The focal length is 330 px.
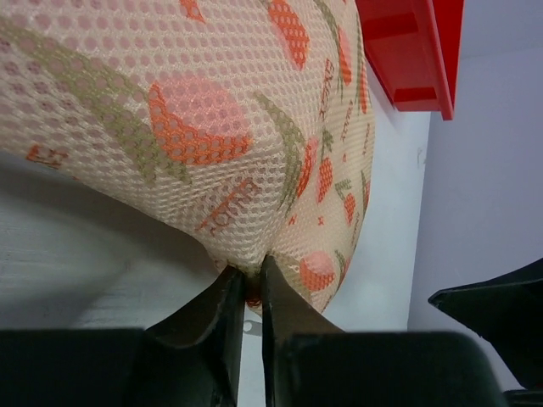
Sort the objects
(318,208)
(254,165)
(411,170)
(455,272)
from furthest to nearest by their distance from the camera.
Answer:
(455,272) > (411,170) > (318,208) > (254,165)

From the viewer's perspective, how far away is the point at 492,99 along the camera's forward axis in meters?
0.769

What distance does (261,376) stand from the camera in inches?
9.29

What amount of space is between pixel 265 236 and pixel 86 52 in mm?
75

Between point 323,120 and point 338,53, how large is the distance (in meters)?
0.030

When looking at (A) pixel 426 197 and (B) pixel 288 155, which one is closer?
(B) pixel 288 155

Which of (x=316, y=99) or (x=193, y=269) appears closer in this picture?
(x=316, y=99)

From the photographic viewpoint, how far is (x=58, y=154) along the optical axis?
2.96 inches

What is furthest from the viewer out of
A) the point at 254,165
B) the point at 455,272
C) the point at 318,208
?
the point at 455,272

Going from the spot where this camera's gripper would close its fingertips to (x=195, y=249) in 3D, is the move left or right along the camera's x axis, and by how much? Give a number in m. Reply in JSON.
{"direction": "left", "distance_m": 0.034}

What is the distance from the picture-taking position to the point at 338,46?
0.459 ft

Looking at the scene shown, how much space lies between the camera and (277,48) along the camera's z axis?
103mm

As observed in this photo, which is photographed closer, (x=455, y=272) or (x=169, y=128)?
(x=169, y=128)

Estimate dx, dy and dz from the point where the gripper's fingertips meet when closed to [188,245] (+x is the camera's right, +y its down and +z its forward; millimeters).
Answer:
(-37, -4, 21)

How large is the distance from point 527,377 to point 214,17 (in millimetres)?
299

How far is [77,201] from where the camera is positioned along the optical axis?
0.121m

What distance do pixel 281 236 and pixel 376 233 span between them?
34.5 centimetres

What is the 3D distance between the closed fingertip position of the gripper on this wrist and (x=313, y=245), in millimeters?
34

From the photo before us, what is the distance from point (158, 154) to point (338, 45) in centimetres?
9.8

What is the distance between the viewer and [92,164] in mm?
80

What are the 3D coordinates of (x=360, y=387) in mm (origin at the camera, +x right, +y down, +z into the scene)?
(8, 17, 30)

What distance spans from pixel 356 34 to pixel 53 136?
0.479 ft

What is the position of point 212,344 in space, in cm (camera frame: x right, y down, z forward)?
(-1.3, 2.9, 6.9)

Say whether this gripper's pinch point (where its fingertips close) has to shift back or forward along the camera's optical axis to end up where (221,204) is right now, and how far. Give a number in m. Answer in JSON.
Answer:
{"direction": "back", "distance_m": 0.045}

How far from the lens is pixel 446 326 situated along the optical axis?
0.728m

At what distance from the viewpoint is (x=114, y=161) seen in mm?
80

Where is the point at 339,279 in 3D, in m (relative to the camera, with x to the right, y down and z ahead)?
(0.037, 0.043, 0.195)
